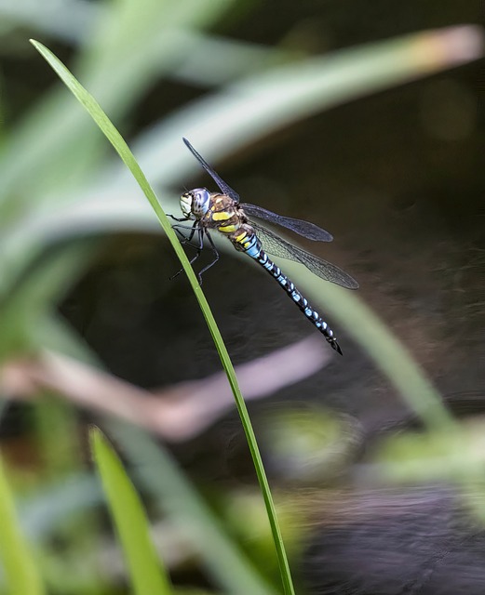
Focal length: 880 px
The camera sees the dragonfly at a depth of 258 millimetres.
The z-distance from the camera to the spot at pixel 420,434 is 274 millimetres.
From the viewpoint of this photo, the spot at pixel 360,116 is 333 millimetres away.
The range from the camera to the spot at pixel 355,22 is 338 millimetres.
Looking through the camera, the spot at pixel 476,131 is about 319 millimetres away.
